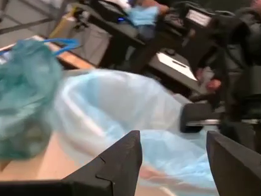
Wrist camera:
Query: Which sits further from the lens, the spot at <79, 63> or the spot at <229, 155>? Answer in a sentence.
Result: Measured from the camera, the farther of the spot at <229, 155> and the spot at <79, 63> is the spot at <79, 63>.
Query: How far is the spot at <257, 155> from where the picture was taken? Answer in a sentence.
Result: The distance from the camera to the spot at <257, 155> is 69 mm.
Query: Along the viewing direction, how far away is the spot at <239, 103>? Answer in a sentence.
Result: The spot at <239, 103> is at a depth of 248 mm.
Query: Which is nearer to the camera, would you say: the spot at <178, 83> or the spot at <256, 57>? Answer in a sentence.
Result: In the depth comparison of the spot at <178, 83> and the spot at <256, 57>, the closer one is the spot at <256, 57>.
Query: The spot at <258, 90> is how far from the camera? Answer in a sentence.
Result: The camera sees the spot at <258, 90> at a depth of 215 mm.
